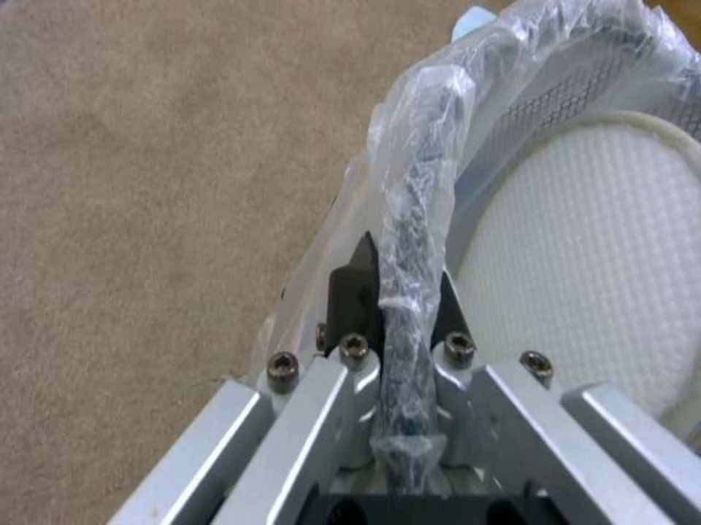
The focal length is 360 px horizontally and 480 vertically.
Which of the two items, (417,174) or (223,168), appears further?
(223,168)

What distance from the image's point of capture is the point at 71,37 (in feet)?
1.636

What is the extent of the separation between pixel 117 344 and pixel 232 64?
355 millimetres

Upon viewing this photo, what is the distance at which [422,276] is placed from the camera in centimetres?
10.1

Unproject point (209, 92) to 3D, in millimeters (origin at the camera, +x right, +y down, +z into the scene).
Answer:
(-205, -191, 522)

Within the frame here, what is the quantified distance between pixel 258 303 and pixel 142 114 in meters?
0.262

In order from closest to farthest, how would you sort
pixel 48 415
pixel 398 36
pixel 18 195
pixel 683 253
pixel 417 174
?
pixel 417 174
pixel 683 253
pixel 48 415
pixel 18 195
pixel 398 36

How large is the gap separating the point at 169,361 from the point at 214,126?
0.845ft

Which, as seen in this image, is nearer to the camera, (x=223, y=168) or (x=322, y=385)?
(x=322, y=385)

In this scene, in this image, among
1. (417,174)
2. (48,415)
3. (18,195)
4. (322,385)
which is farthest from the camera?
(18,195)

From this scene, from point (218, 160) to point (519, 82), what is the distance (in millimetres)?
435

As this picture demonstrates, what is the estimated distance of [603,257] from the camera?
0.140m

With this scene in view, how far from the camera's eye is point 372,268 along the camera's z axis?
112 mm

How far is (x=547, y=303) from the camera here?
15.0 centimetres

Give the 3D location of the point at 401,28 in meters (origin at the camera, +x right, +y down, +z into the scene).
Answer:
(0.103, -0.346, 0.687)

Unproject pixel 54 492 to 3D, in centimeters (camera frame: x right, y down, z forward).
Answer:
(-26.4, 15.4, 31.6)

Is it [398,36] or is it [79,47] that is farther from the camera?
[398,36]

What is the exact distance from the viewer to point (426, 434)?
0.305 ft

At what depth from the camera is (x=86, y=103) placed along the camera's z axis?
46.6cm

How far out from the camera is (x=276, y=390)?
0.090 meters

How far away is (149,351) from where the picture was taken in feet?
1.241

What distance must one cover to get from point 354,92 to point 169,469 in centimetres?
58.2

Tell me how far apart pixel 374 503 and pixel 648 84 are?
158 mm
